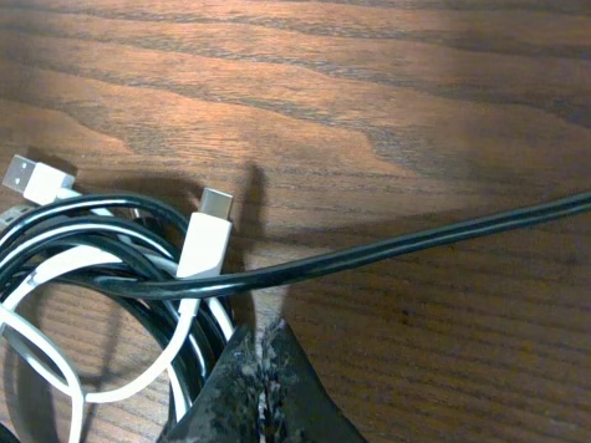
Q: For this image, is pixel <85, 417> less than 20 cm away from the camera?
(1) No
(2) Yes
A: 2
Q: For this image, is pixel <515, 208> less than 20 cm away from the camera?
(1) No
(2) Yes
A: 2
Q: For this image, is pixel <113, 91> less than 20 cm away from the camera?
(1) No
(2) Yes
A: 2
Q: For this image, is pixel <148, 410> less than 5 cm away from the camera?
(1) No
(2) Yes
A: 1
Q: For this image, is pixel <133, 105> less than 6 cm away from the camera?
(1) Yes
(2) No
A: 2
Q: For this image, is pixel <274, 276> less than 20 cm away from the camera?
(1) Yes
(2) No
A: 1
